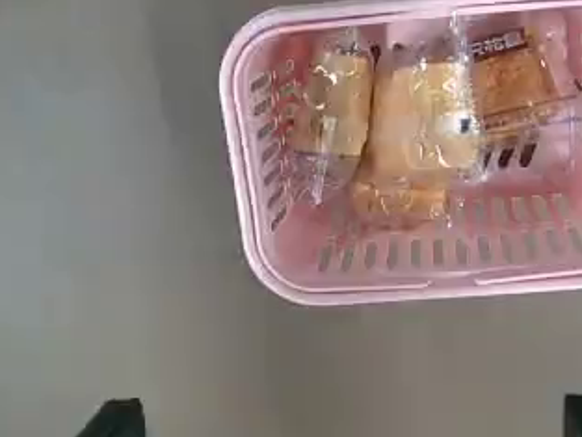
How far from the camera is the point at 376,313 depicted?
0.665 m

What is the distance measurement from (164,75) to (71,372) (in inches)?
12.30

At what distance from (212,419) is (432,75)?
0.426 metres

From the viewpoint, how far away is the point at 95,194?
67.8 centimetres

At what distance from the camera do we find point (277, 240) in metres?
0.519

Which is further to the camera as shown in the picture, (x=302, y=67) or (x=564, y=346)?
(x=564, y=346)

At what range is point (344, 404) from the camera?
0.704 meters

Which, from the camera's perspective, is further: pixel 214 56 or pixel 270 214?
pixel 214 56

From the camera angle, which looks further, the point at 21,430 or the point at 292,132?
the point at 21,430

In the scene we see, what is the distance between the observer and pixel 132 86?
0.637 metres

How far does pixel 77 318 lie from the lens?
0.727 metres

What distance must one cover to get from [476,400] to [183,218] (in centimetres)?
32.0

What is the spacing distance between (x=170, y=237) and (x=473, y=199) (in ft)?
0.909

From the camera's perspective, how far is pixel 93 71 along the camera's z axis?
2.098 feet

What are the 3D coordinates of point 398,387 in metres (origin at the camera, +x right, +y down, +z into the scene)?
(0.103, 0.158, 0.687)

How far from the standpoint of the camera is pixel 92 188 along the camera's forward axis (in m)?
0.677

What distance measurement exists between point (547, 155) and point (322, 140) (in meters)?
0.193

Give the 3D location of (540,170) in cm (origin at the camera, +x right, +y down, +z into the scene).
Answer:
(20.5, -3.9, 57.0)

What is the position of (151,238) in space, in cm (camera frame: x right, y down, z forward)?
(-12.3, 1.7, 68.3)

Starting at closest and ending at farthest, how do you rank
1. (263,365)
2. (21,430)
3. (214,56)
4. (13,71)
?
(214,56) → (13,71) → (263,365) → (21,430)

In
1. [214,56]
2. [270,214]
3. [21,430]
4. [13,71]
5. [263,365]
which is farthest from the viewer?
[21,430]

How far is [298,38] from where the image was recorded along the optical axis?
522 mm

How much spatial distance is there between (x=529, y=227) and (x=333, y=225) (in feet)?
0.488
